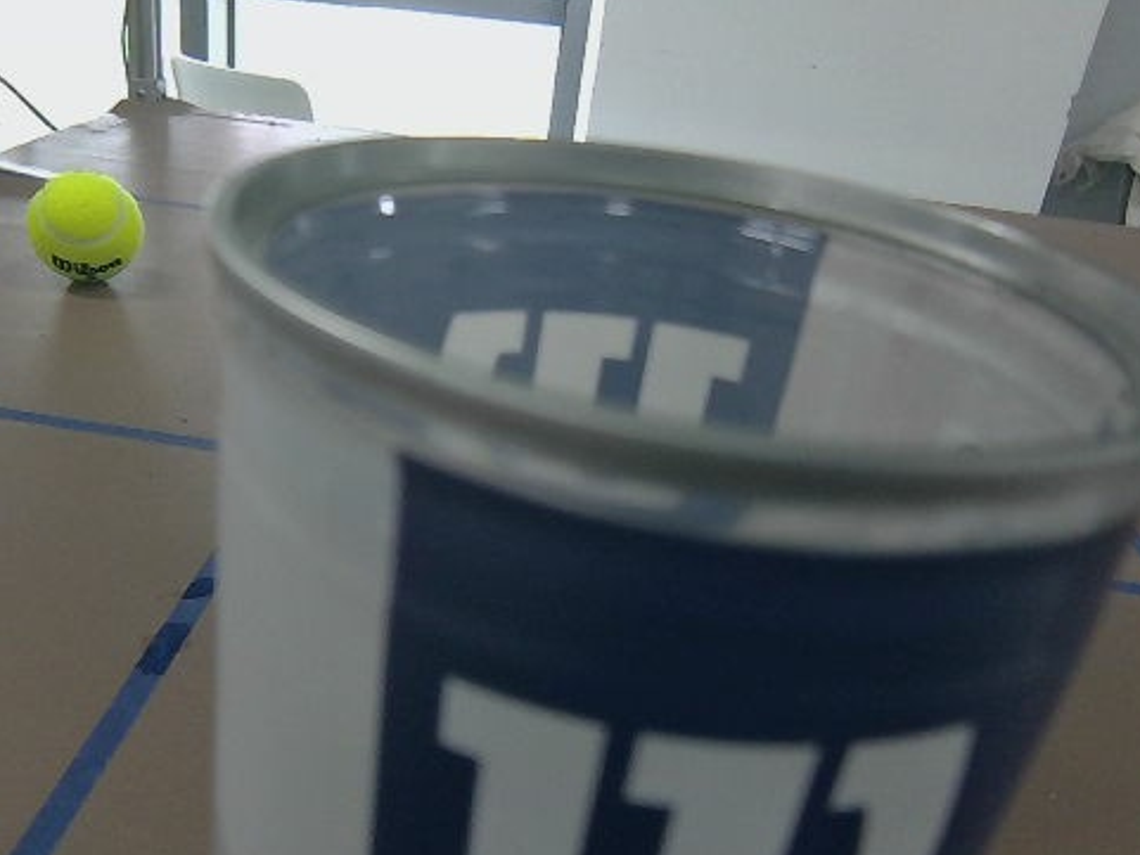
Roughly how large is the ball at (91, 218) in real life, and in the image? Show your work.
True span ≈ 6.6 cm
Edges: (46, 264), (123, 187)
Apparent span = √((123 − 46)² + (264 − 187)²) = 109 px
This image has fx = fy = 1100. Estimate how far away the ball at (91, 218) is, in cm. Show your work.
Depth = focal length × true span ÷ apparent span = 1100 × 6.6 ÷ 109 = 66.6 cm
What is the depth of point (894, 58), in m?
2.158
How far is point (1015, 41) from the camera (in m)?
2.122
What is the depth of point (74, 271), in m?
0.673
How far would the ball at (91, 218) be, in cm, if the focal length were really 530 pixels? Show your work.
Depth = focal length × true span ÷ apparent span = 530 × 6.6 ÷ 109 = 32.1 cm
